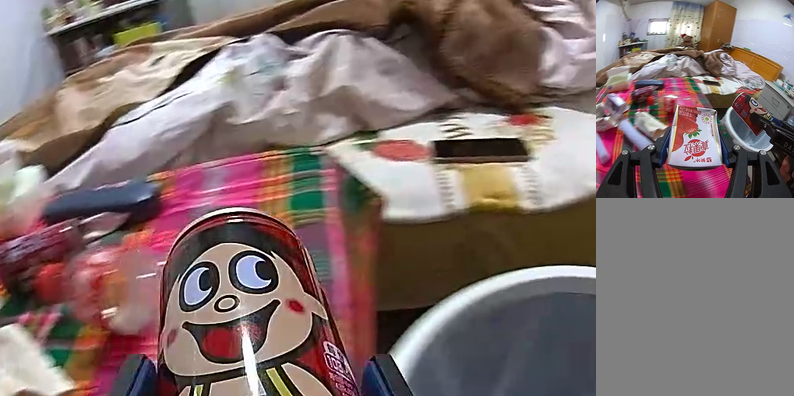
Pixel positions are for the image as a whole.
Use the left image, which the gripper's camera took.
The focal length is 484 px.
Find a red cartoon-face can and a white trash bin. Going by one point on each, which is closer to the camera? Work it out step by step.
Red cartoon-face can: pixel (257, 354), depth ≈ 9.9 cm
White trash bin: pixel (452, 316), depth ≈ 27.0 cm
Comparison: 9.9 < 27.0
Answer: red cartoon-face can
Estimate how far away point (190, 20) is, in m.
2.456
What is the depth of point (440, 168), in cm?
64.7
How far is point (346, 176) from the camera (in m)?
0.499
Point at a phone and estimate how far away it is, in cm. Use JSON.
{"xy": [482, 150], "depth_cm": 66.4}
